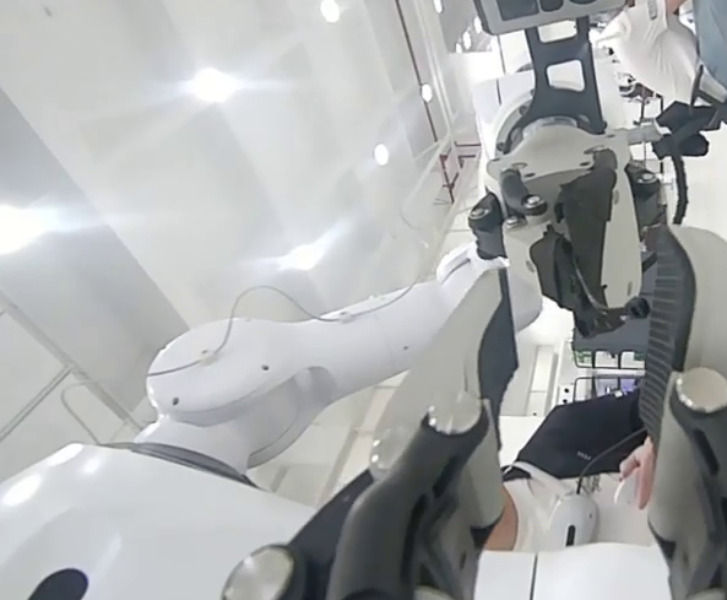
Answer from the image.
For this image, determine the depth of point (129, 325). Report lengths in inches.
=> 171.1 in.
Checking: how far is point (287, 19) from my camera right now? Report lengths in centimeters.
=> 483.2 cm.
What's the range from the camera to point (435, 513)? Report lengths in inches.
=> 3.1 in.
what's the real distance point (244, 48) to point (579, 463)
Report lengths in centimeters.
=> 436.2 cm.
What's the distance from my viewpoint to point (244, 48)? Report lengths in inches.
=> 180.3 in.
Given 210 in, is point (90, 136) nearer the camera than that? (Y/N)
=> Y.
